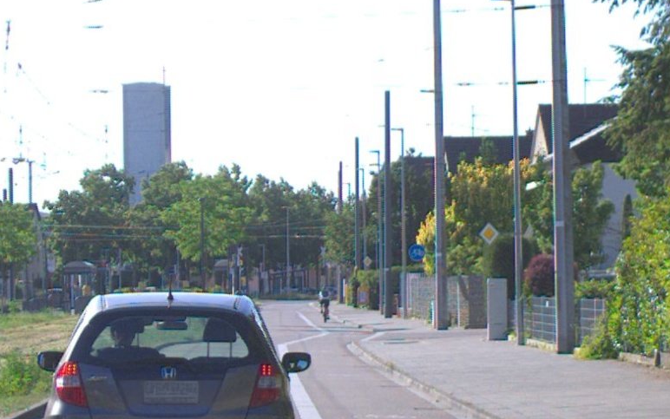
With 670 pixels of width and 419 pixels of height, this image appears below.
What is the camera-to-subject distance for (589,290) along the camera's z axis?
2546 inches

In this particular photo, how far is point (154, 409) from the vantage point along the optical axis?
18.8 meters

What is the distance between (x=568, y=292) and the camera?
239ft

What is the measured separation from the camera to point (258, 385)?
742 inches

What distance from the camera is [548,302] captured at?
74.4m

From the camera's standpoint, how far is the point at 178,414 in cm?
1877
